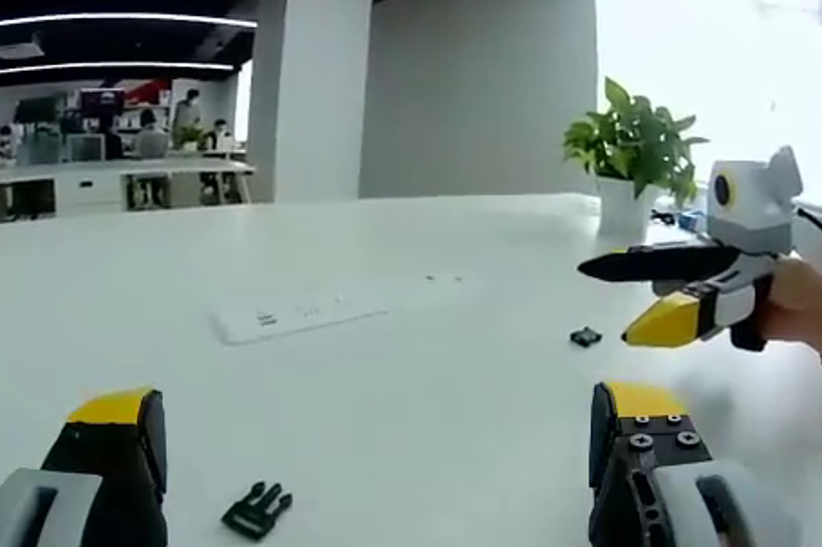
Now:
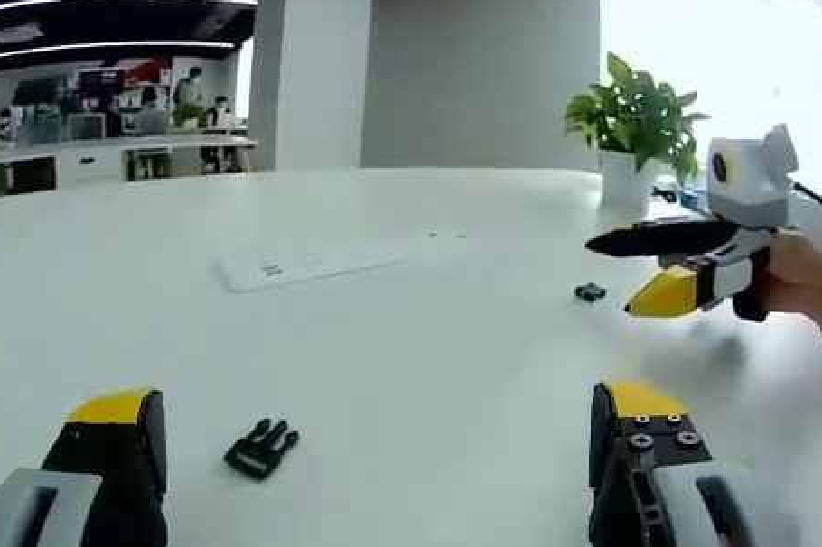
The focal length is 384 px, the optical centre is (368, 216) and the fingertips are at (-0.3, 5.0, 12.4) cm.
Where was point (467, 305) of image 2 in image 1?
[462, 355]
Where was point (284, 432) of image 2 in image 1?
[278, 495]
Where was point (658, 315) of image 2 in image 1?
[657, 344]
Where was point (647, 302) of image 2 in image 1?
[645, 331]
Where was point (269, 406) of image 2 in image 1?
[264, 467]
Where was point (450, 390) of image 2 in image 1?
[444, 446]
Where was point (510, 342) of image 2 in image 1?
[505, 392]
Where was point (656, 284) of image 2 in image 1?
[654, 312]
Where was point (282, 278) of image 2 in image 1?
[278, 329]
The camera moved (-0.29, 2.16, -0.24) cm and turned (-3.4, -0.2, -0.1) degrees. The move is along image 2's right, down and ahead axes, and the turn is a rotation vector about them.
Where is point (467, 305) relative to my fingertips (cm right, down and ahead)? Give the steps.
In image 1: (462, 355)
Lens distortion: too large to triangulate
Depth: about 28.2 cm
Right of the camera: about 7.6 cm
Down from the camera: about 6.9 cm
From the fingertips = (right, down, depth) - fingertips = (7.6, 6.9, 28.2) - (-0.3, 5.0, 12.4) = (7.9, 1.9, 15.8) cm
If I closed now, would that point be between the fingertips? no
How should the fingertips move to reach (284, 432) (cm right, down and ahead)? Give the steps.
In image 1: (278, 495)
Lens distortion: too large to triangulate
Depth: about 14.6 cm
Right of the camera: about -3.7 cm
Down from the camera: about 9.5 cm
From the fingertips = (right, down, depth) - fingertips = (-3.7, 9.5, 14.6) - (-0.3, 5.0, 12.4) = (-3.4, 4.5, 2.2) cm
If I closed now, would that point be between the fingertips? no
